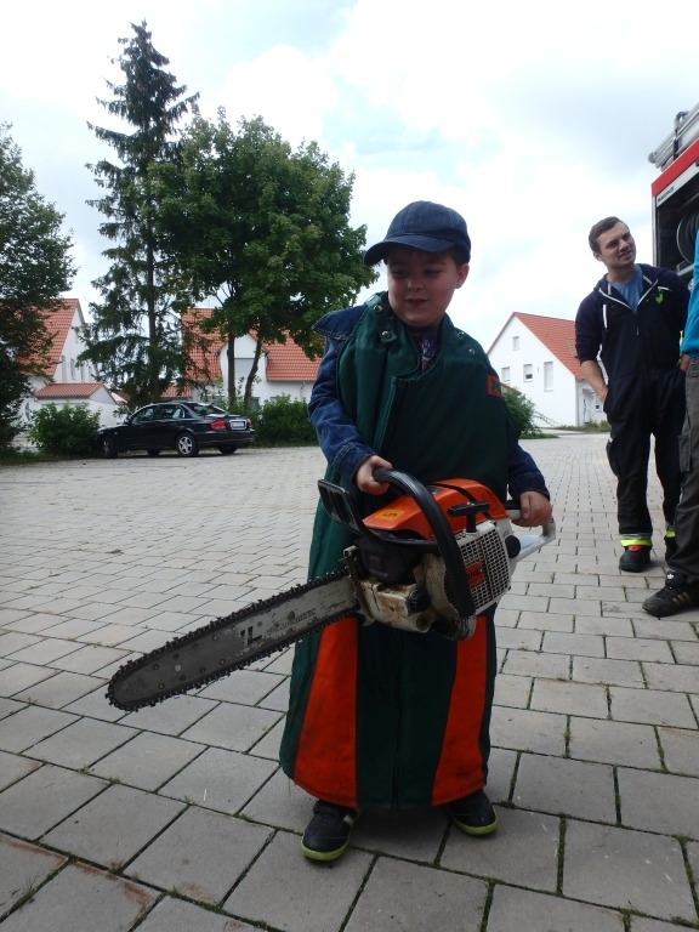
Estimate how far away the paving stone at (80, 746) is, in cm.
234.9
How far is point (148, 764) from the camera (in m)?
2.227
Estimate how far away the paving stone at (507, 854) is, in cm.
174.2
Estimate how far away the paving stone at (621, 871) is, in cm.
165.3
